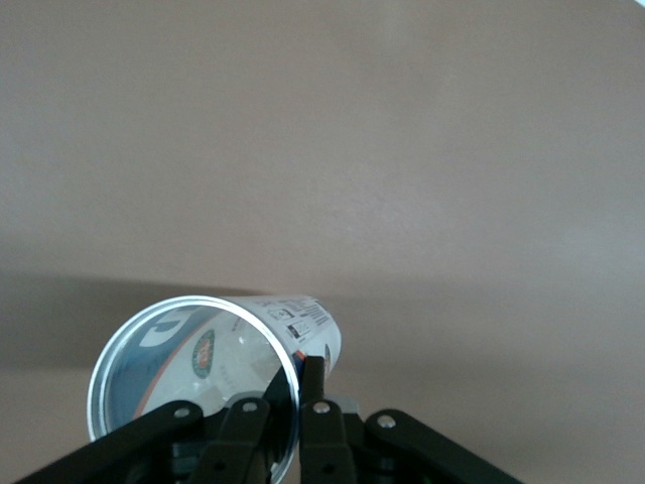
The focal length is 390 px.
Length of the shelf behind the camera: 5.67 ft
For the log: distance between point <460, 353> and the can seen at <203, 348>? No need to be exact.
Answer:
348 mm.
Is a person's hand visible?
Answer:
No, none visible
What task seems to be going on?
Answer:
Gripping a clear cylindrical container
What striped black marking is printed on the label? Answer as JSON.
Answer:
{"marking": "barcode"}
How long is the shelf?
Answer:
5.67 ft
